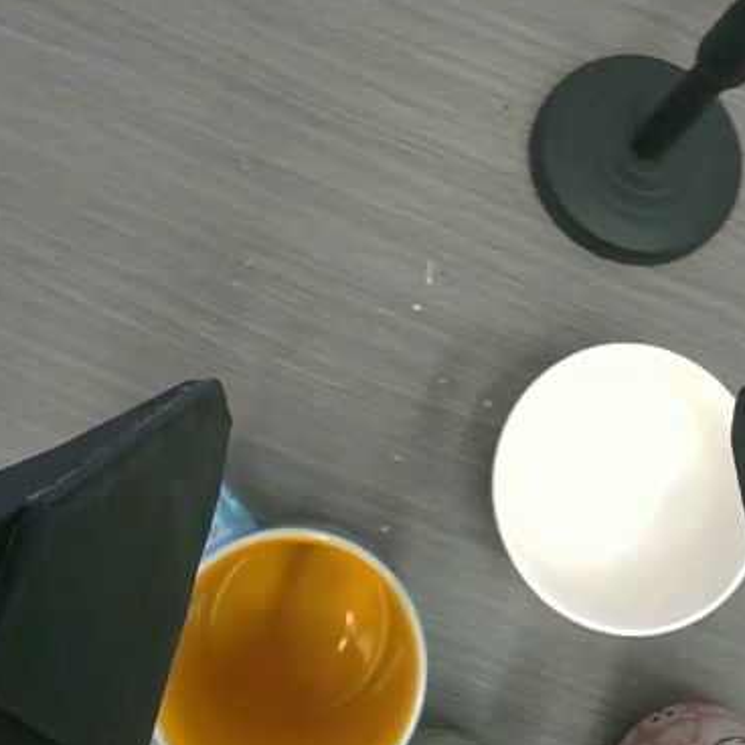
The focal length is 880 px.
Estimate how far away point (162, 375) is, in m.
0.386
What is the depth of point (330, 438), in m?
0.393
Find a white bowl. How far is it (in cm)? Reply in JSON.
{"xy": [614, 468], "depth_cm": 39.0}
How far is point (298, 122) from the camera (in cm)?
42.3
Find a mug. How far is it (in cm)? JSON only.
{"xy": [298, 667], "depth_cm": 29.0}
